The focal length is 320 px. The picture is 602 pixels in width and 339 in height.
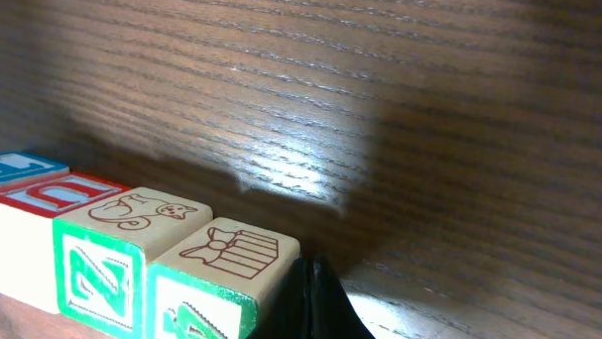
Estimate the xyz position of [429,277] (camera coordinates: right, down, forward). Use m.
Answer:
(0.035, 0.029, 0.087)

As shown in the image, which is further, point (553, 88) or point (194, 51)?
point (194, 51)

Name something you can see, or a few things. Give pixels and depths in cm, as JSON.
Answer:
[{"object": "gift drawing", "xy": [232, 256], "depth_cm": 8.6}]

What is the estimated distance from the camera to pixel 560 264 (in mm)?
77

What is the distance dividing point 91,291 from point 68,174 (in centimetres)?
4.8

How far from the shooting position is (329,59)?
83mm

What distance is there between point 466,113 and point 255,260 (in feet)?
0.21

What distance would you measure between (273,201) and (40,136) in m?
0.10

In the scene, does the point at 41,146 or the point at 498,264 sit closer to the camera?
the point at 498,264

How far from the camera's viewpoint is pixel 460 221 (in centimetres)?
8.2

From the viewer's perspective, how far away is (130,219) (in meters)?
0.09

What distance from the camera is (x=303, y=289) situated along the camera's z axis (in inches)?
2.89

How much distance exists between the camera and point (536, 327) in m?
0.08

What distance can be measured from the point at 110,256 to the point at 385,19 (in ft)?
0.30

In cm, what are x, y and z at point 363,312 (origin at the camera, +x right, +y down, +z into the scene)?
(1.9, 4.3, 9.6)

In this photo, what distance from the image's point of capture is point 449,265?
8.5cm

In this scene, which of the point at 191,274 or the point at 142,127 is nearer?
the point at 191,274

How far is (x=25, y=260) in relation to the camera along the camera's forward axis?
95 mm
